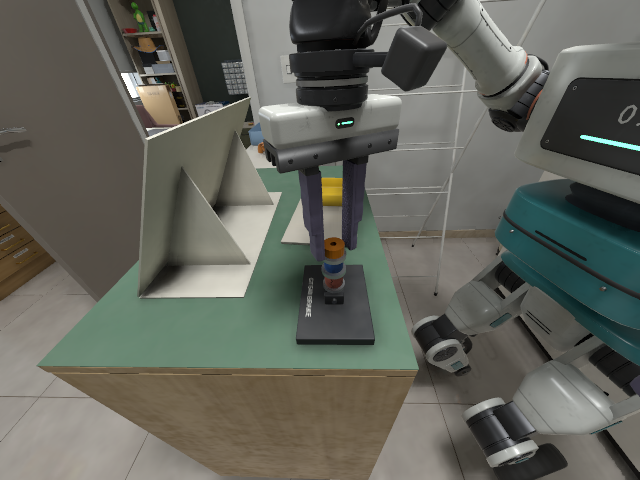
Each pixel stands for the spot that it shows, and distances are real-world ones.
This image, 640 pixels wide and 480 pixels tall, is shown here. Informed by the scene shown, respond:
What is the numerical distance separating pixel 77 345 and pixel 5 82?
1230mm

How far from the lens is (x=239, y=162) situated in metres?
0.60

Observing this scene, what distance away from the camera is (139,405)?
41.1 centimetres

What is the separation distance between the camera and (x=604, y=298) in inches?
13.60

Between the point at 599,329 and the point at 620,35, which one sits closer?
the point at 599,329

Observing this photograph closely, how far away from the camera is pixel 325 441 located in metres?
0.52

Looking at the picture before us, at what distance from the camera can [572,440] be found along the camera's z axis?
0.86 m

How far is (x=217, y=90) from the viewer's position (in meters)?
3.47

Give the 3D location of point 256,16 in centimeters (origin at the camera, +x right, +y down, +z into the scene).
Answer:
(-30.7, -108.2, 112.0)

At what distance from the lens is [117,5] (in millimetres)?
2784

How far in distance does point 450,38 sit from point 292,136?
0.38 metres

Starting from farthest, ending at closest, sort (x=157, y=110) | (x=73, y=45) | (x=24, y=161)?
(x=157, y=110) > (x=73, y=45) > (x=24, y=161)

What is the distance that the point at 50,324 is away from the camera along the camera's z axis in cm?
138.1

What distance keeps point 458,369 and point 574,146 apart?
83.0 centimetres

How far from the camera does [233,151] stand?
22.95 inches

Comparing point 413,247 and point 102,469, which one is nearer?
point 102,469

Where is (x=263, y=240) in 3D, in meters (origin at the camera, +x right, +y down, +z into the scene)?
(-0.131, 0.001, 0.534)

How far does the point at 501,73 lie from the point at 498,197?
1.56 m

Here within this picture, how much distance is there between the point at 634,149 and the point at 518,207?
0.17m

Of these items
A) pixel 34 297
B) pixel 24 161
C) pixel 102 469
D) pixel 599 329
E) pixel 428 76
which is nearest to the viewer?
pixel 428 76

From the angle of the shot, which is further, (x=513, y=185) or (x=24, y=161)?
(x=513, y=185)

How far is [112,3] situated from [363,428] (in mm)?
4631

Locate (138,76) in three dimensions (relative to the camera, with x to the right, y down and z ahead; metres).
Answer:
(-2.622, -2.362, 3.341)
